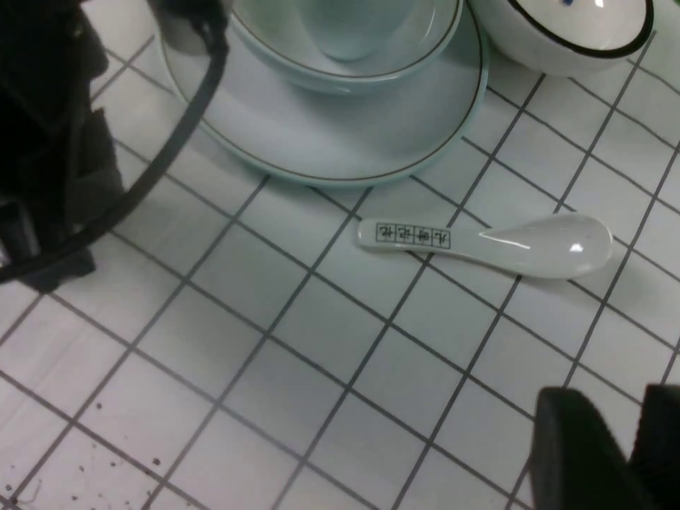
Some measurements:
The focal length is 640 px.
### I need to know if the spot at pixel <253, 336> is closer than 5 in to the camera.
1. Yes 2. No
2

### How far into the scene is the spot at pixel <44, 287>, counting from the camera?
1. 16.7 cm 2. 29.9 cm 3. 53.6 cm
2

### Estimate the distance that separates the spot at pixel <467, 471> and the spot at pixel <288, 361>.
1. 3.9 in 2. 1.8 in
1

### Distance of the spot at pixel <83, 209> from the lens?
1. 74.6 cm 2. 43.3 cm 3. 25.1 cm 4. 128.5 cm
3

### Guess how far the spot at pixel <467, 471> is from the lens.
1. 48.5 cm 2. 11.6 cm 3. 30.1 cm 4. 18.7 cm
3

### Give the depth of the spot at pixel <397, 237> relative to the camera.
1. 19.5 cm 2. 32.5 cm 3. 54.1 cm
2

